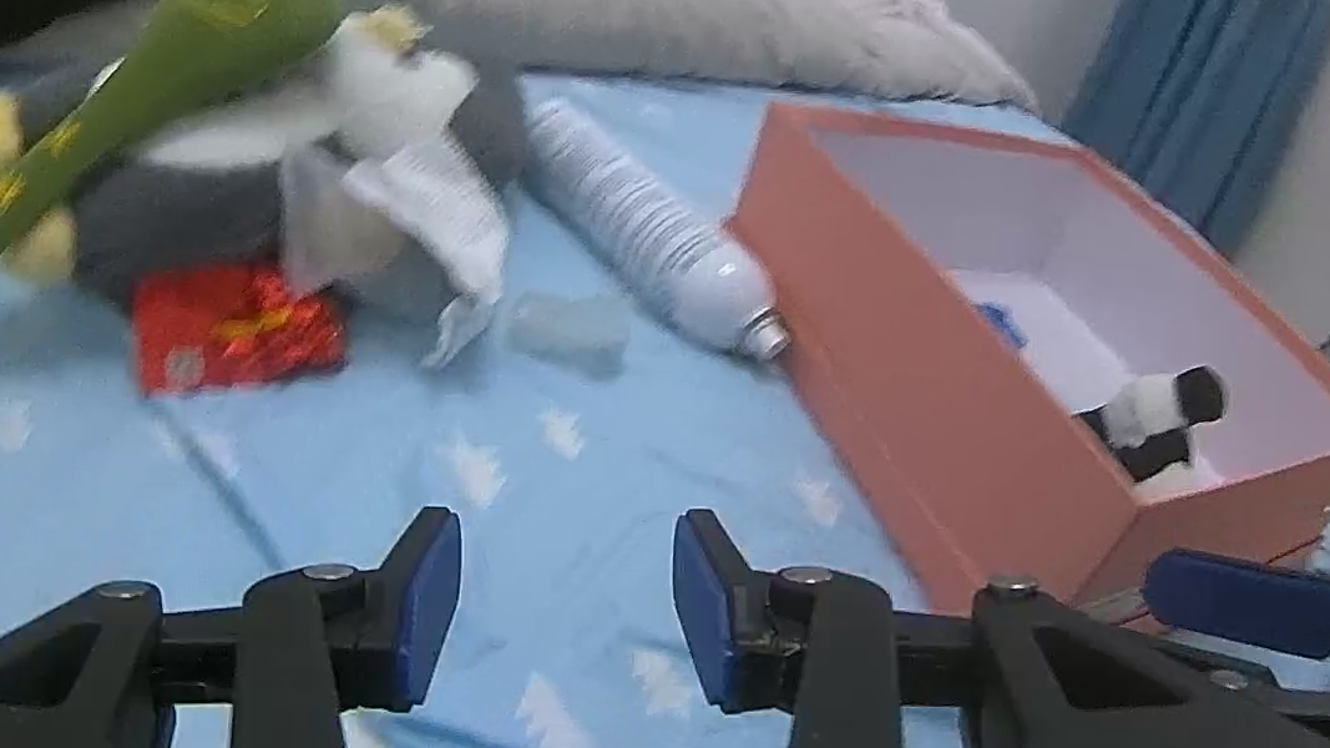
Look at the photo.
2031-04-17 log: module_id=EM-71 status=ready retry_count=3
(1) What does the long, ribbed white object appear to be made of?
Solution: It appears to be made of metal, with a glossy white finish.
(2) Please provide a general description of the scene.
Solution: A dark two-fingered gripper with blue pads reaches over patterned blue fabric. An open reddish-orange box with a pale interior stands on the right and holds a black-and-white item and a small blue item. Towards the left are a shiny red item, crumpled white material and a green object, with a greyish cushion-like form and a blue curtain behind.
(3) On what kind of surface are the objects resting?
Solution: They are resting on a light blue fabric, apparently a bed sheet, with a pattern of pale tree shapes.
(4) Before I do anything, I need to know how wide the crinkled red foil packet near x=236, y=330 is. Measure in m. Digits only.
Solution: 0.057
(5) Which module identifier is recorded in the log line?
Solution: EM-71
